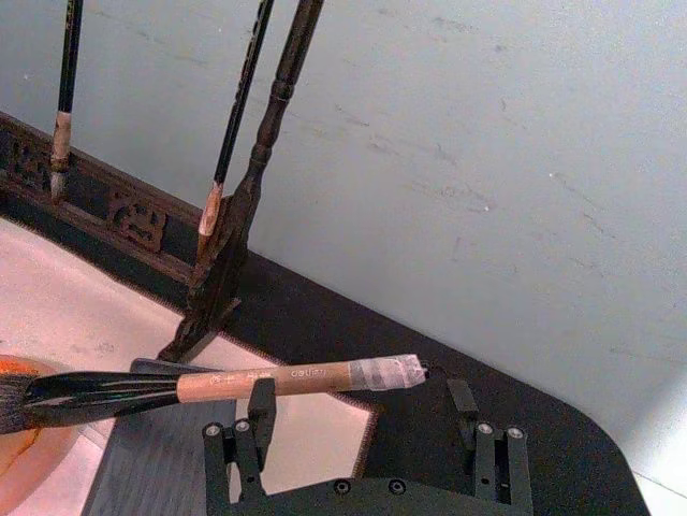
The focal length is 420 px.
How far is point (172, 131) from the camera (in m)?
0.474
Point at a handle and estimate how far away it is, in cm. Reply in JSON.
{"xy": [384, 373], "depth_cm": 18.9}
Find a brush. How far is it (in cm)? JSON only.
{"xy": [70, 398], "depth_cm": 18.4}
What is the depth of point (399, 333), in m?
0.452
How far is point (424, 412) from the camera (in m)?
0.360
